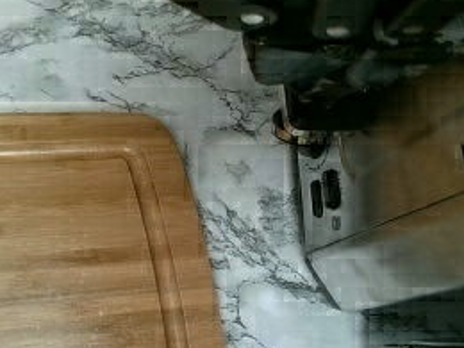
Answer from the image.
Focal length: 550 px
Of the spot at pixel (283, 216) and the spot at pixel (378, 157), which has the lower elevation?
The spot at pixel (283, 216)
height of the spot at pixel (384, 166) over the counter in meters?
0.102 meters
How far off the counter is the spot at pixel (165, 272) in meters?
0.017 meters
